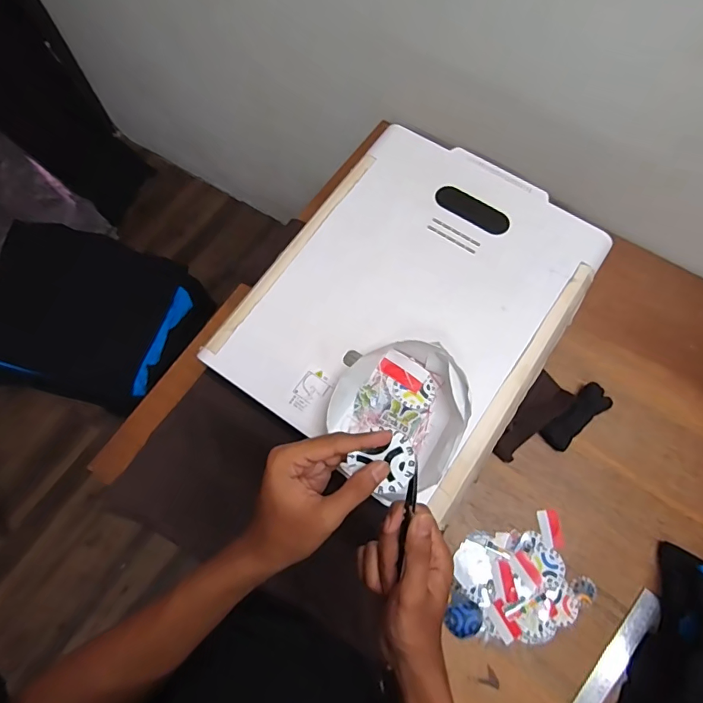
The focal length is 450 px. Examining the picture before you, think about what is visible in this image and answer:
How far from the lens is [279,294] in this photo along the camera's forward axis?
65.7 cm

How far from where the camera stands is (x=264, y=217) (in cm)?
198.2

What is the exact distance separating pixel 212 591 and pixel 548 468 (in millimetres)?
572

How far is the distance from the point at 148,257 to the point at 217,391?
69.7 centimetres

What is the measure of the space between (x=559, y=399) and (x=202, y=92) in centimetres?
185.3

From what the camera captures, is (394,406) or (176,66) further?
(176,66)

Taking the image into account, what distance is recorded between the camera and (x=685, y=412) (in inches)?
29.72

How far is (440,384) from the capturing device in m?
0.602

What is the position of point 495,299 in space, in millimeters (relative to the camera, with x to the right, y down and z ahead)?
(208, -75, 650)

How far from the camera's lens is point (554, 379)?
78.3 centimetres

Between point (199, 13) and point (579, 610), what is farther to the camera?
point (199, 13)

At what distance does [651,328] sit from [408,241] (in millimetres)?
500

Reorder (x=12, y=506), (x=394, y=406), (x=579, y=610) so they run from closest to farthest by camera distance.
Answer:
(x=394, y=406), (x=579, y=610), (x=12, y=506)

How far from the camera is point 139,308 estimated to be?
1301 mm

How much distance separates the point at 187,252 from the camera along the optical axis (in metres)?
1.885

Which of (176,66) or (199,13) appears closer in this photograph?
(199,13)

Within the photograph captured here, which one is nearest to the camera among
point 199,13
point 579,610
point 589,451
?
point 579,610

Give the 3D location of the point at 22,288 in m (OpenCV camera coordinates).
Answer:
(-0.803, -0.154, 1.097)

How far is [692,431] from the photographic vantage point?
0.750 metres

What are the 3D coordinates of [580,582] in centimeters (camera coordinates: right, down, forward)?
(34.3, 34.4, 67.2)

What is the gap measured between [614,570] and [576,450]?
179 millimetres

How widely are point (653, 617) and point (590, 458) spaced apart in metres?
0.232

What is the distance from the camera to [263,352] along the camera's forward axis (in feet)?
2.070
